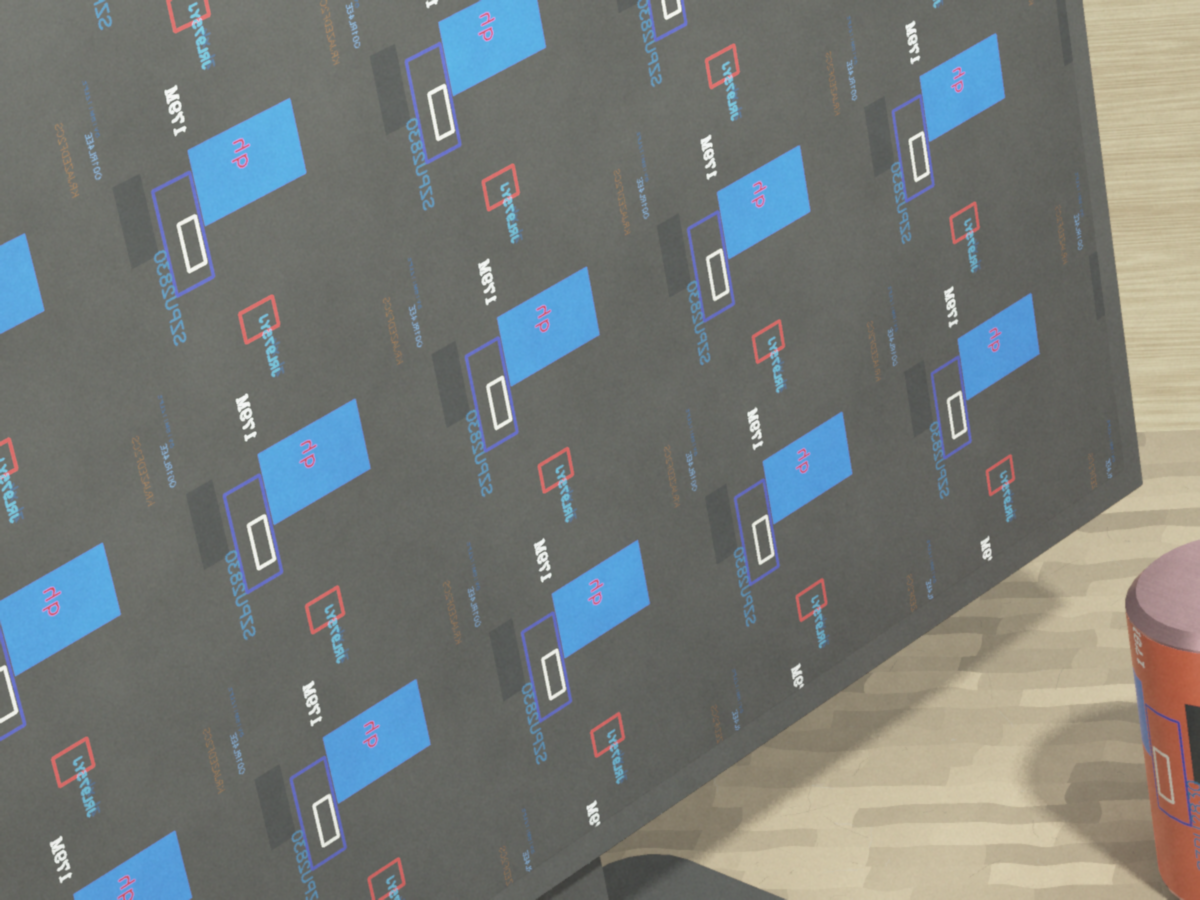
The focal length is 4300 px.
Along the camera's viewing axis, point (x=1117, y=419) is 1.5 m out.
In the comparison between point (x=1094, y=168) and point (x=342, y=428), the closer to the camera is point (x=342, y=428).
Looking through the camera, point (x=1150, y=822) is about 1.5 m away.
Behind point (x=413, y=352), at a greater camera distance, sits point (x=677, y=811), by 0.3 m.
